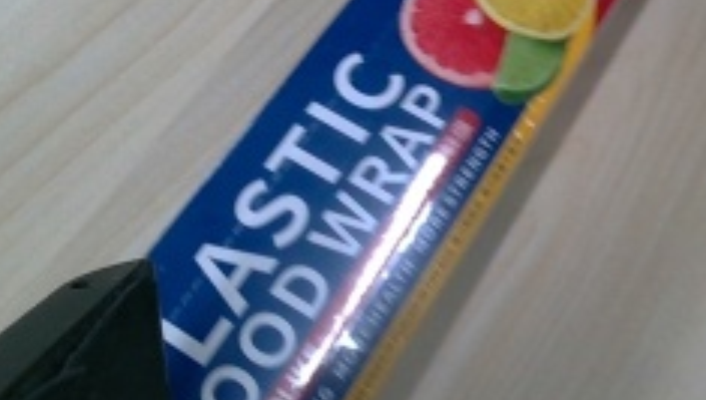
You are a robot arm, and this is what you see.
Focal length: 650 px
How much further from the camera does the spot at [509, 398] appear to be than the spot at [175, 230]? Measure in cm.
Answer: 4.2
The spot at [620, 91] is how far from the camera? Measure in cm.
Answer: 20.1
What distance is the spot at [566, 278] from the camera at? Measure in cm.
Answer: 18.0
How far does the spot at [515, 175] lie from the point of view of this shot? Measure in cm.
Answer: 18.9
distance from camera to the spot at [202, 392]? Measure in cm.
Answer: 11.5
